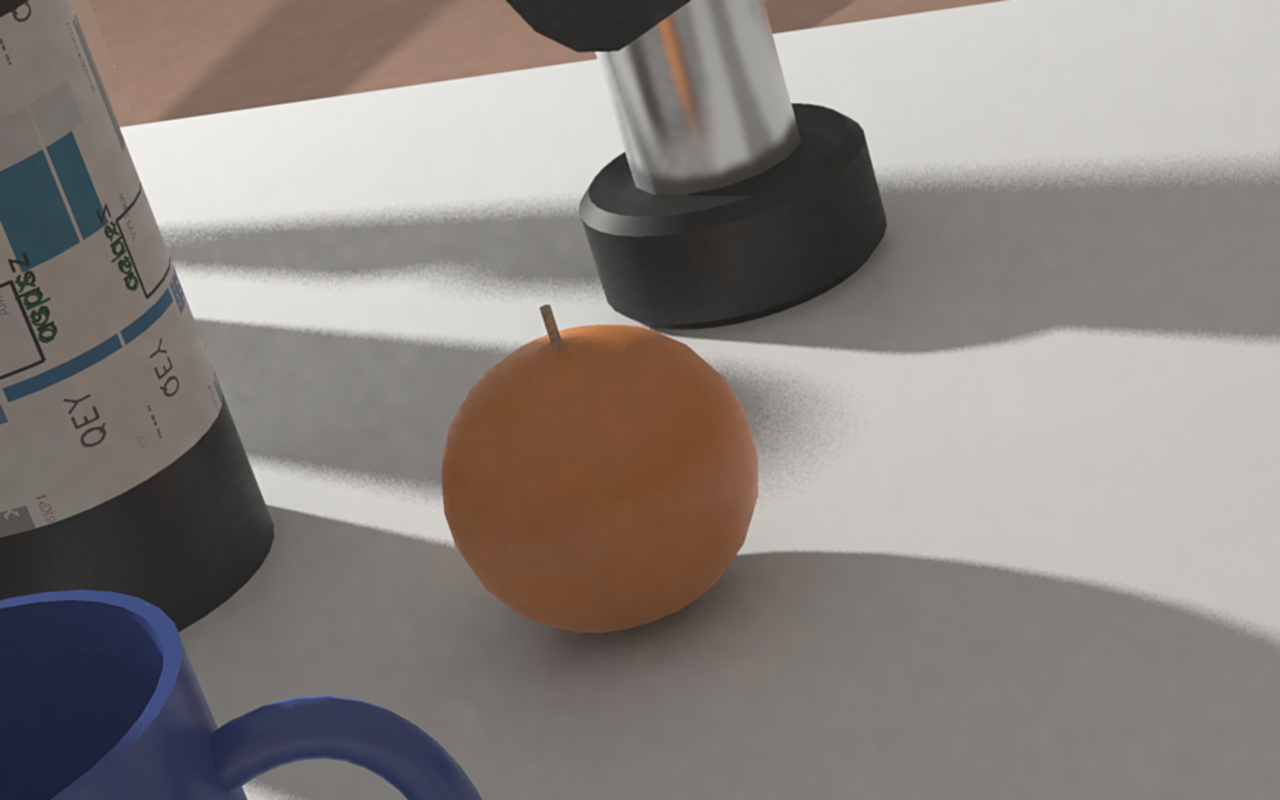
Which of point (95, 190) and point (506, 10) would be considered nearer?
point (95, 190)

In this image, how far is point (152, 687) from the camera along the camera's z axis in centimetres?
41.5

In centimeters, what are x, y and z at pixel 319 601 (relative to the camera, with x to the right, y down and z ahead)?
(-7.8, 4.9, 60.9)

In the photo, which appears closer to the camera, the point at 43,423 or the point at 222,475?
the point at 43,423

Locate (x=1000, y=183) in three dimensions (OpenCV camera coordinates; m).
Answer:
(0.105, -0.063, 0.726)

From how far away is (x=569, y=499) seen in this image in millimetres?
518

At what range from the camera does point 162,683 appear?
38.0cm

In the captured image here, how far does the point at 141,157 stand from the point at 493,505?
51.7 cm

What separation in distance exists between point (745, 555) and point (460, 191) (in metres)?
0.314

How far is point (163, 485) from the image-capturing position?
1.987ft

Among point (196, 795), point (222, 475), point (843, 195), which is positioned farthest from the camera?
point (843, 195)

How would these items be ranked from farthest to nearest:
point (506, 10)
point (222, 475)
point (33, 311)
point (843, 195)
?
point (506, 10) → point (843, 195) → point (222, 475) → point (33, 311)

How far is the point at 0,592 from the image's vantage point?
60.3cm

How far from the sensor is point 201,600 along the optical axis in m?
0.617

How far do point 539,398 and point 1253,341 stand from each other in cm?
18.2

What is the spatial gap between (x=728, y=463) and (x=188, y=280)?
0.366 meters

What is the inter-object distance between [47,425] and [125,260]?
0.043m

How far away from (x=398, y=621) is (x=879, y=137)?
0.275 metres

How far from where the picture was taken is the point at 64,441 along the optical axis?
0.588 m

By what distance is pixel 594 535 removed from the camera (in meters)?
0.519

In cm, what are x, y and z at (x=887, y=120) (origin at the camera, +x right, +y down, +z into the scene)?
(7.9, -9.0, 80.0)

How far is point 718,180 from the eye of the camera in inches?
26.96
